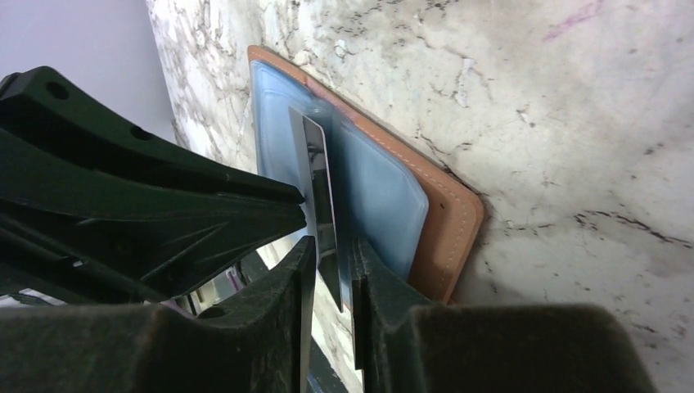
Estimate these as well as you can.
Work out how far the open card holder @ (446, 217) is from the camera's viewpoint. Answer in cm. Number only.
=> 10
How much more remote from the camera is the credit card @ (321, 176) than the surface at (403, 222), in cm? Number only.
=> 3
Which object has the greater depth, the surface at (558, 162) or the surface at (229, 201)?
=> surface at (229, 201)
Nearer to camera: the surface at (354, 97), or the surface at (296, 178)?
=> surface at (354, 97)
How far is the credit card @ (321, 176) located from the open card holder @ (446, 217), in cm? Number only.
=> 6
